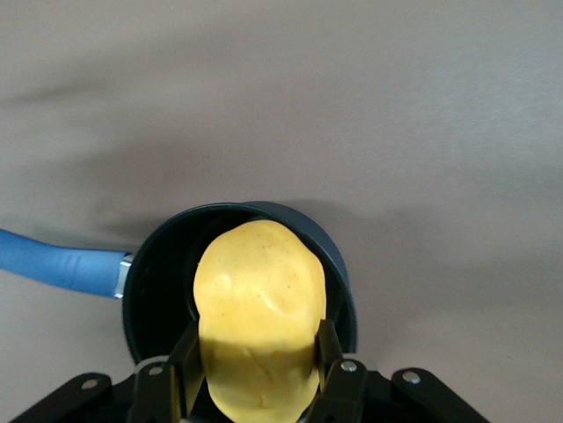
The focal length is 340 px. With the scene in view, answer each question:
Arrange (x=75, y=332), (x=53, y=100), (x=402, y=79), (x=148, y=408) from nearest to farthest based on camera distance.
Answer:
(x=148, y=408) → (x=402, y=79) → (x=53, y=100) → (x=75, y=332)

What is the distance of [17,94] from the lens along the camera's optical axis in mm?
336

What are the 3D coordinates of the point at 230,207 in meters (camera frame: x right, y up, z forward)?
(-0.034, 0.003, 0.213)

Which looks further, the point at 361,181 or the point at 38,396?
the point at 38,396

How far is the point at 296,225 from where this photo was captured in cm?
21.7

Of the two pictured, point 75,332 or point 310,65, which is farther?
point 75,332

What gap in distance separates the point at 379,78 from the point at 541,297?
21.8 cm

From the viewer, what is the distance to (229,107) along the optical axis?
0.297m

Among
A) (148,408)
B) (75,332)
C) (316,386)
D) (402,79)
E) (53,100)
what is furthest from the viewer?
(75,332)

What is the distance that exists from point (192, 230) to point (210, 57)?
0.494 feet

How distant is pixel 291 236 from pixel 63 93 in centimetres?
30.3

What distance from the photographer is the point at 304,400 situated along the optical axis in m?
0.142

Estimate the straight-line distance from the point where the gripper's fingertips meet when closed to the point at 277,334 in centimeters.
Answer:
3.3

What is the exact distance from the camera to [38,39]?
32.4cm

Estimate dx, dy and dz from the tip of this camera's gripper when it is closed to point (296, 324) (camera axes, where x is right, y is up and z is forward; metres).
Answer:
(0.016, 0.015, -0.028)

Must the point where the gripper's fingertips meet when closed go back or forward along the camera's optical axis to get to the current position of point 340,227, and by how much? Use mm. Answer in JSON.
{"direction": "forward", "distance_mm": 128}

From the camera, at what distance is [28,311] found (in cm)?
36.7

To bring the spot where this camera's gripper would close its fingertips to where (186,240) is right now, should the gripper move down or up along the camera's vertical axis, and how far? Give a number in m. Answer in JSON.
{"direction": "up", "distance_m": 0.037}

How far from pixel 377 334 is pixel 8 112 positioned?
1.372ft

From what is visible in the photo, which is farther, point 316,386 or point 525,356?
point 525,356

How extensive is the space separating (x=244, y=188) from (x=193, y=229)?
5.9 cm

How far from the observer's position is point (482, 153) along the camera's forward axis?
0.873ft

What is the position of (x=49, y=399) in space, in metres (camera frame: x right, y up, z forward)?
(-0.069, -0.055, 0.099)

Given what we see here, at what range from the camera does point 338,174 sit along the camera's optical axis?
28.7cm

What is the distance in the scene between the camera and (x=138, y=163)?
0.318 m

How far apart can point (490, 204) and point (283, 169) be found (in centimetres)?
16.9

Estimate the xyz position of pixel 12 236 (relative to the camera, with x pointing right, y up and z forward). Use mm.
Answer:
(-237, -21, 295)
